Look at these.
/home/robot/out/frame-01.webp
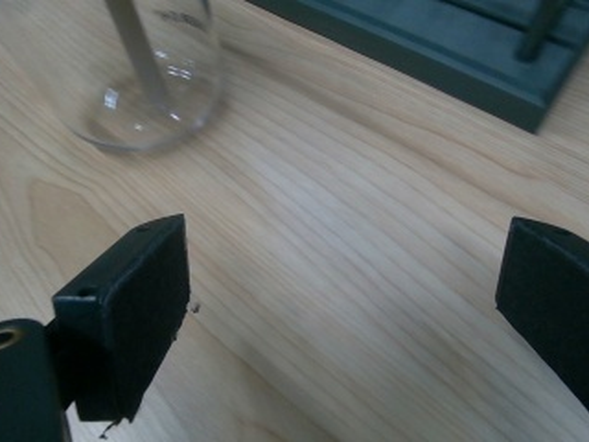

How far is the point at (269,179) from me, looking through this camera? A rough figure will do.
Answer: 16 cm.
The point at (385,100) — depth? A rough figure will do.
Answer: 18 cm.
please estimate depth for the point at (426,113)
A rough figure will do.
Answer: 17 cm.
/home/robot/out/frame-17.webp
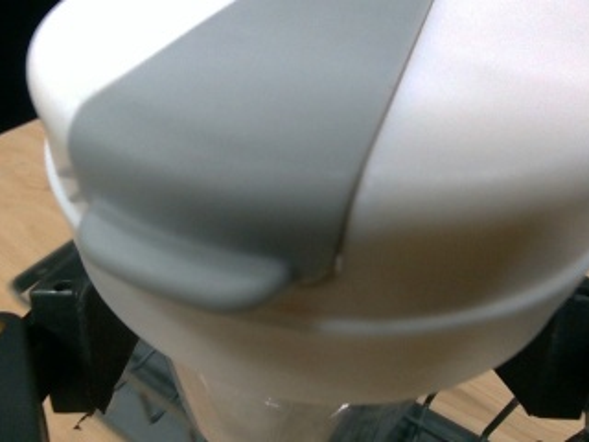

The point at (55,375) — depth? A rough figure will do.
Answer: 7 cm.
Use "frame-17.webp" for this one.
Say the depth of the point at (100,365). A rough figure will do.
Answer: 7 cm.
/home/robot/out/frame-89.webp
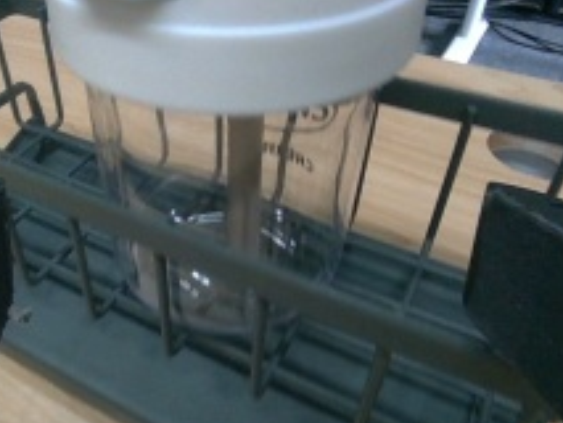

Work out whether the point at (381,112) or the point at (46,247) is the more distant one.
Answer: The point at (381,112).
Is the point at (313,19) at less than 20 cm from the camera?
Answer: Yes.
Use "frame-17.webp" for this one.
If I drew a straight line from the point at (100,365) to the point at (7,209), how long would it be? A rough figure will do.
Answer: 37 cm.
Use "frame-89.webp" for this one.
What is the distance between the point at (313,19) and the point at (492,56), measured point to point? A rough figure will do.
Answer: 167 cm.
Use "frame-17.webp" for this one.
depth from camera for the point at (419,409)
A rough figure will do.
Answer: 23 cm.
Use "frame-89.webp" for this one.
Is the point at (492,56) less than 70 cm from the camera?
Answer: No.
